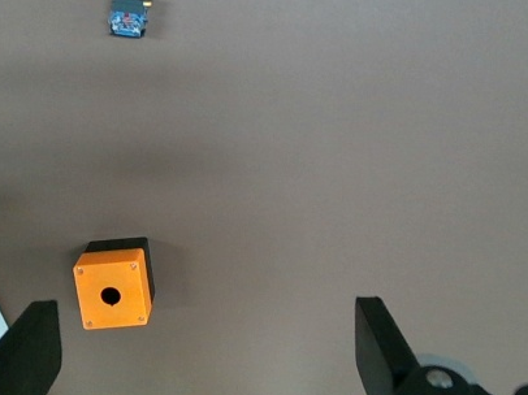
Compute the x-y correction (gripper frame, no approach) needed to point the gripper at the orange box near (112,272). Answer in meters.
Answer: Left by 0.126 m / down by 0.145 m.
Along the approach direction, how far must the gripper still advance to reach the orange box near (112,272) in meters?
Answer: Roughly 0.370 m.
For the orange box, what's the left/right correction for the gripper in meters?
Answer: Left by 0.126 m.
